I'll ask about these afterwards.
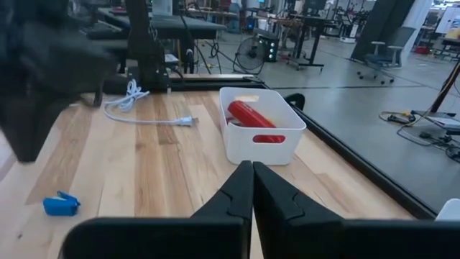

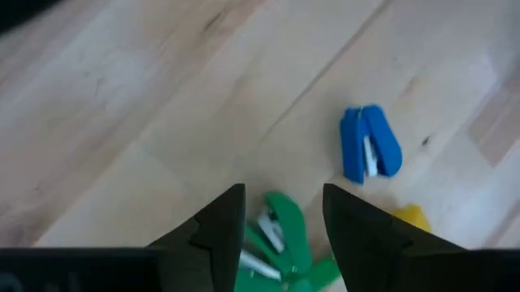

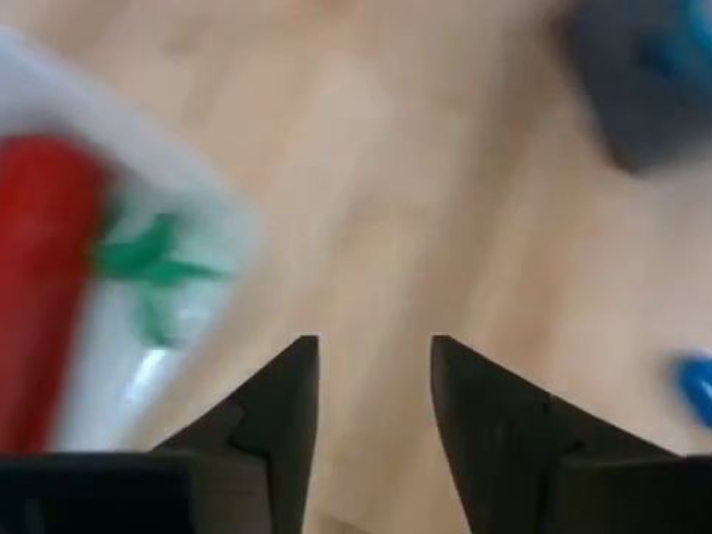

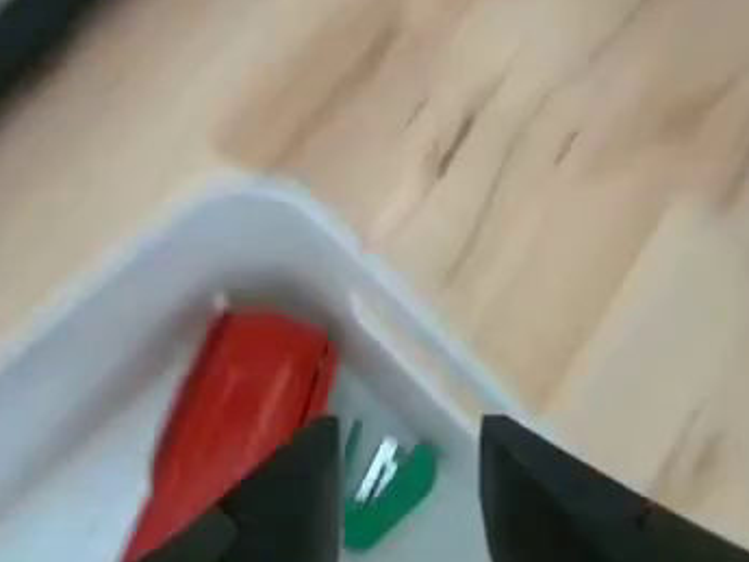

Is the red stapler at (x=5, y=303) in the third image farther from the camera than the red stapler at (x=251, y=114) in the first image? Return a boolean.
false

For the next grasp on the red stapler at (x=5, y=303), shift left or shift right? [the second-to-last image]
left

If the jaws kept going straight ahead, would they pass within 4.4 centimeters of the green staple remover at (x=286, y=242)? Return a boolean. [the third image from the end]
true

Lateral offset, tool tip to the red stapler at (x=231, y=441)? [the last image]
left 4 centimeters

